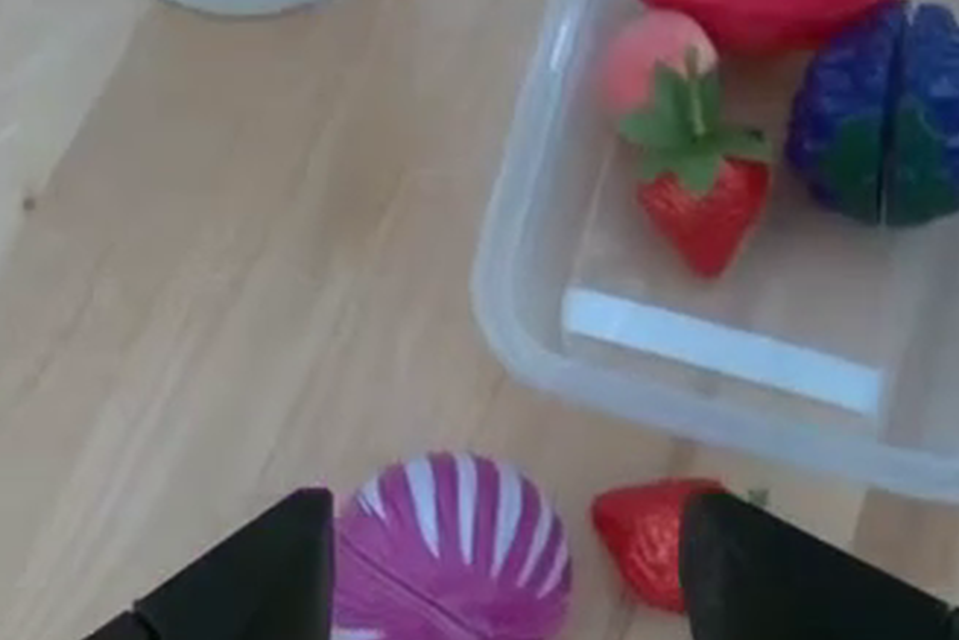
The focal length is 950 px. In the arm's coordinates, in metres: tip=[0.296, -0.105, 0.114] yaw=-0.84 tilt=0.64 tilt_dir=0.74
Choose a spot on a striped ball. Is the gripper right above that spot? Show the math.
Striped ball: pixel (451, 609)
Spot straight below the gripper: (486, 589)
Offset right in the image ≈ -0.007 m
Offset up in the image ≈ -0.005 m
Image right, in the arm's axes = (cos(yaw), sin(yaw)) = (cos(-0.84), sin(-0.84)) = (0.667, -0.745)
Image up, in the arm's axes = (-sin(yaw), cos(yaw)) = (0.745, 0.667)
Move = offset right × image right + offset up × image up = -0.007 × (0.667, -0.745) + (-0.005) × (0.745, 0.667) = (-0.008, 0.002) m
Goal = tip + move = (0.296, -0.105) + (-0.008, 0.002) = (0.288, -0.103) m
Length of the move = √((-0.008)² + 0.002²) = 0.008 m
Lined up (within 0.02 m)? 0.008 < 0.02, so yes
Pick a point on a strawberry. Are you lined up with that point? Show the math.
Strawberry: pixel (703, 188)
Spot straight below the gripper: (486, 589)
Offset right in the image ≈ 0.053 m
Offset up in the image ≈ 0.091 m
Image right, in the arm's axes = (cos(yaw), sin(yaw)) = (cos(-0.84), sin(-0.84)) = (0.667, -0.745)
Image up, in the arm's axes = (-sin(yaw), cos(yaw)) = (0.745, 0.667)
Move = offset right × image right + offset up × image up = 0.053 × (0.667, -0.745) + 0.091 × (0.745, 0.667) = (0.103, 0.021) m
Goal = tip + move = (0.296, -0.105) + (0.103, 0.021) = (0.399, -0.084) m
Length of the move = √(0.103² + 0.021²) = 0.105 m
Lined up (within 0.02 m)? 0.105 ≥ 0.02, so no
